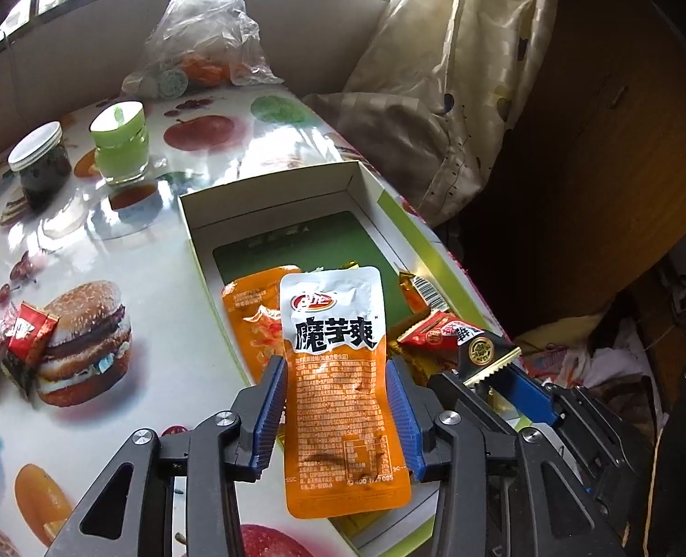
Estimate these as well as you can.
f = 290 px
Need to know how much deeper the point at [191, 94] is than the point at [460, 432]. 23.6 cm
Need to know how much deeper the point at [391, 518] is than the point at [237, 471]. 6.2 cm
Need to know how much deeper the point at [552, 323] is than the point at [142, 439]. 64.6 cm
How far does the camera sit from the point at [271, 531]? 10.4 cm
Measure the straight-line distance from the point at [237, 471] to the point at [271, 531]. 9.5 cm
